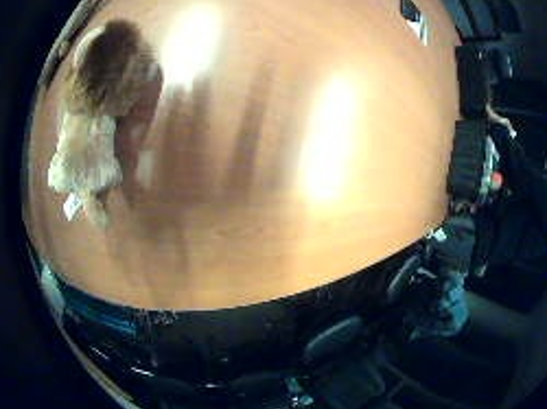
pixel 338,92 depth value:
6.8 in
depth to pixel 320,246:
9.5 in
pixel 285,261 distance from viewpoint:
8.9 in
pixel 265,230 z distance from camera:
7.9 in
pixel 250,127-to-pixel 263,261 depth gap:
2.1 in
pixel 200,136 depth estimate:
5.8 in
